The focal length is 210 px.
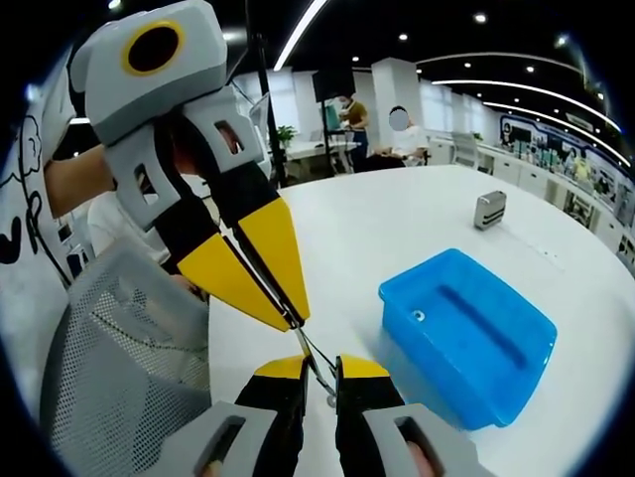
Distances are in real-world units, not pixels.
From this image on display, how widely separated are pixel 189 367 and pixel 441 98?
18.825 ft

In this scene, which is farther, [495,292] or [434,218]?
[434,218]

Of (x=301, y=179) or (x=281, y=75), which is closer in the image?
(x=301, y=179)

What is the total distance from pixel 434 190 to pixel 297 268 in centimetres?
62.3

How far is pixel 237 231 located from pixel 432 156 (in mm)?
3274

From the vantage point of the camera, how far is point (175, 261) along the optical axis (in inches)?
2.53

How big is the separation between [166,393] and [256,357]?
4.35 inches

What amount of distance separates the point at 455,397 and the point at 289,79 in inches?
188.93

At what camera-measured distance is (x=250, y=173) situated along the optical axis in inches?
3.03

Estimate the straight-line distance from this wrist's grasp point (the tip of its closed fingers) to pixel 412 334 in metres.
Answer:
0.079

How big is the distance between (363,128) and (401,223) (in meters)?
2.190

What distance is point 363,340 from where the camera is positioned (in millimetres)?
197

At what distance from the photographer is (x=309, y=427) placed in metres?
0.128

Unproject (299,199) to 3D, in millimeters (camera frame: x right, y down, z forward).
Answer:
(-59, -151, 576)

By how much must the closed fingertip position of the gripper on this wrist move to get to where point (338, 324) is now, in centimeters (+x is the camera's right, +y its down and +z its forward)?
(1.6, 1.5, 9.3)

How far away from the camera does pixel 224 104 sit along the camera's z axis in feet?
0.246

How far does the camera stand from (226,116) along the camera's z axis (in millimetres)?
76

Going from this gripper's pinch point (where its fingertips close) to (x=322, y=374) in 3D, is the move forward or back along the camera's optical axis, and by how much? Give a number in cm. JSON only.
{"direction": "forward", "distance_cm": 4.6}

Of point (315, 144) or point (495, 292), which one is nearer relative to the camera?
point (495, 292)

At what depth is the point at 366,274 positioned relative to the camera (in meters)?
0.281

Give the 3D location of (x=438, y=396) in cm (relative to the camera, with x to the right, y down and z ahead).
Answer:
(10.3, 12.4, 13.0)

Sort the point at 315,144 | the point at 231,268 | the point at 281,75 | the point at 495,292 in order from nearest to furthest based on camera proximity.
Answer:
the point at 231,268 < the point at 495,292 < the point at 315,144 < the point at 281,75

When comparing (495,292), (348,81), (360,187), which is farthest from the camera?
(348,81)

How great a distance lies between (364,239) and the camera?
355mm

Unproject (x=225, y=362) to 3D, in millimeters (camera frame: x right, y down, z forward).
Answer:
(-100, 116, 186)

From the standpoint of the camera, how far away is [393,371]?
0.533 ft

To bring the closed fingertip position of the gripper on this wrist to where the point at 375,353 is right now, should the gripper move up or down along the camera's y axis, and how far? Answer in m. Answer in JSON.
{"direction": "down", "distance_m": 0.035}
